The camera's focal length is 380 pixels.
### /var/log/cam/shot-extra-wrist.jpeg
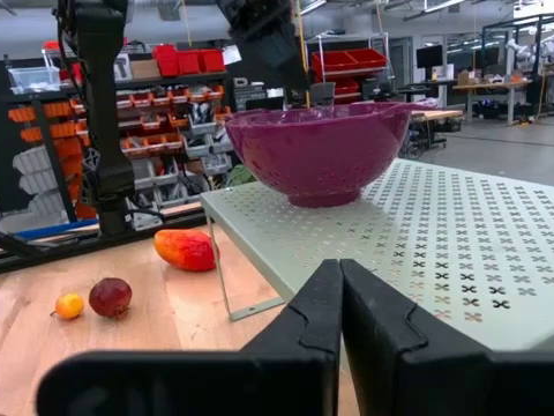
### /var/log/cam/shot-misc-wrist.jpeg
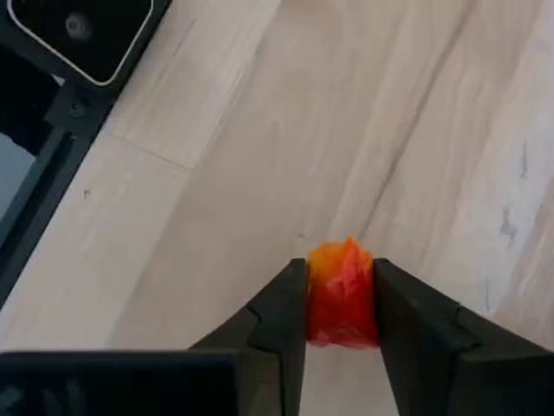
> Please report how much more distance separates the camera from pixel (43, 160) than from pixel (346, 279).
~58 mm.
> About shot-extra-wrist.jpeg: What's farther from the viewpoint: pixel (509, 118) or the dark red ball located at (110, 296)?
Pixel (509, 118).
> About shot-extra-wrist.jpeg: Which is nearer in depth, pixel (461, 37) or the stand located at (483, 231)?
The stand located at (483, 231).
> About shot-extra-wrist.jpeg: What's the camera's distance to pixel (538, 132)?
~4768 mm.
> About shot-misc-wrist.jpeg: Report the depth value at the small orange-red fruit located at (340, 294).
~90 mm.
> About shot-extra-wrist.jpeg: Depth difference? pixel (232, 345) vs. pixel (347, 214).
~114 mm.
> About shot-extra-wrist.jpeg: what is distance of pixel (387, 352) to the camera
~61 mm.
